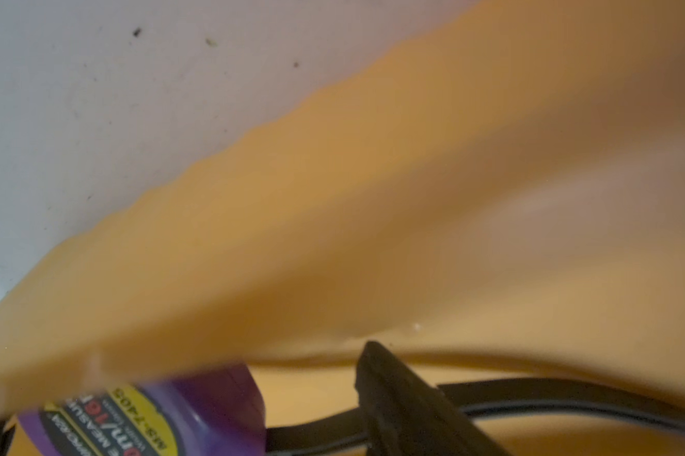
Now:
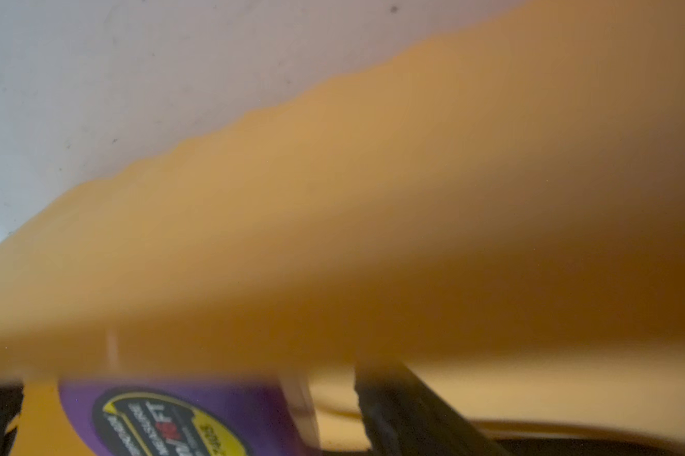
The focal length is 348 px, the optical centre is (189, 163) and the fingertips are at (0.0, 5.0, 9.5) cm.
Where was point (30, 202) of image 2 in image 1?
[22, 262]
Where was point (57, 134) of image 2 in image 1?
[39, 199]
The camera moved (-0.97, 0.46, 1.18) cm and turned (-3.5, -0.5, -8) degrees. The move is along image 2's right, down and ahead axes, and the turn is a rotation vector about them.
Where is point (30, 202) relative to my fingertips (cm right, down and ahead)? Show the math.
Match in image 1: (22, 262)
Lens distortion: small, but non-square pixels can throw off triangulation
Depth by eye ~ 11.7 cm
Right of the camera = (x - centre x) * depth / focal length = (30 - 189) * 11.7 / 348 = -5.3 cm
Down from the camera = (y - centre y) * depth / focal length = (202 - 163) * 11.7 / 348 = 1.3 cm
Offset = (right, down, depth) - fingertips = (-5.3, 1.3, 11.7) - (0.0, 5.0, 9.5) = (-5.3, -3.7, 2.2) cm
Between the fingers? no
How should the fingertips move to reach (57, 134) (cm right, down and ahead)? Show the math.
Match in image 1: (39, 199)
Lens distortion: small, but non-square pixels can throw off triangulation
Depth by eye ~ 9.9 cm
Right of the camera = (x - centre x) * depth / focal length = (57 - 189) * 9.9 / 348 = -3.8 cm
Down from the camera = (y - centre y) * depth / focal length = (134 - 163) * 9.9 / 348 = -0.8 cm
Offset = (right, down, depth) - fingertips = (-3.8, -0.8, 9.9) - (0.0, 5.0, 9.5) = (-3.8, -5.8, 0.4) cm
Between the fingers? no
